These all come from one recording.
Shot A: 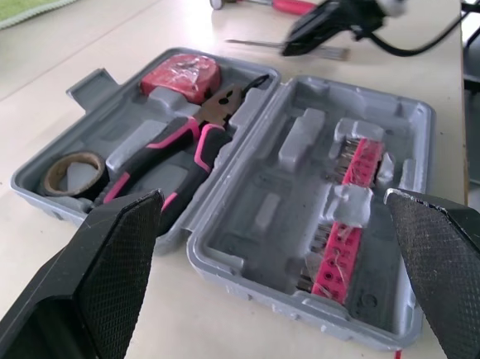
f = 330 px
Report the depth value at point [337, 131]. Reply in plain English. Relative to the camera, point [337, 131] sits at a depth of 24.3 centimetres.
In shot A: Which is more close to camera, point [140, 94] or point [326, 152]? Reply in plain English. Of point [140, 94] and point [326, 152], nearest the camera position is point [326, 152].
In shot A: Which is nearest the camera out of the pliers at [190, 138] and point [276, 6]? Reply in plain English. Of point [276, 6] and the pliers at [190, 138], the one nearer the lens is the pliers at [190, 138].
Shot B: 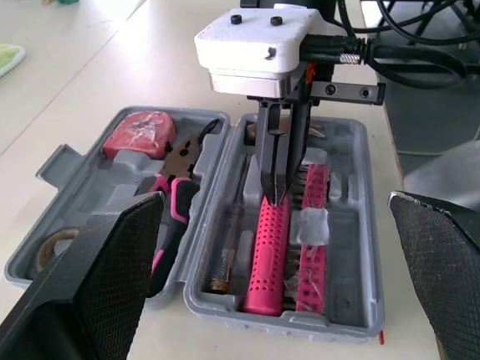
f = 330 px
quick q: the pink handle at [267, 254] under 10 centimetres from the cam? Nope.
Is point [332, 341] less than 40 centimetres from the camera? Yep.
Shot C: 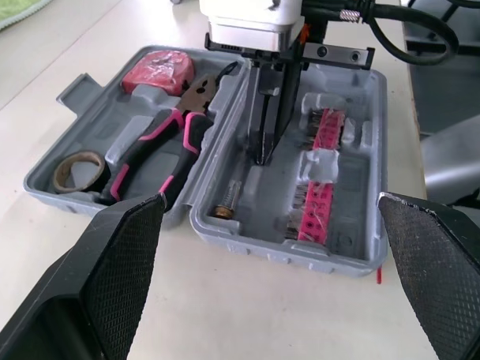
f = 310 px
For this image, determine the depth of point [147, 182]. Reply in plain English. From the lens, point [147, 182] is about 23.1 centimetres away.
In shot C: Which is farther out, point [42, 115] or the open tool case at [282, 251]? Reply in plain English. Comparing point [42, 115] with the open tool case at [282, 251], the object at greater depth is point [42, 115].
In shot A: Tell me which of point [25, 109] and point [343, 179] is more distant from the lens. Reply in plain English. Between point [25, 109] and point [343, 179], the one lying at greater depth is point [25, 109].
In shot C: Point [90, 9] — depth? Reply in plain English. From the look of it, point [90, 9] is 44.0 centimetres from the camera.
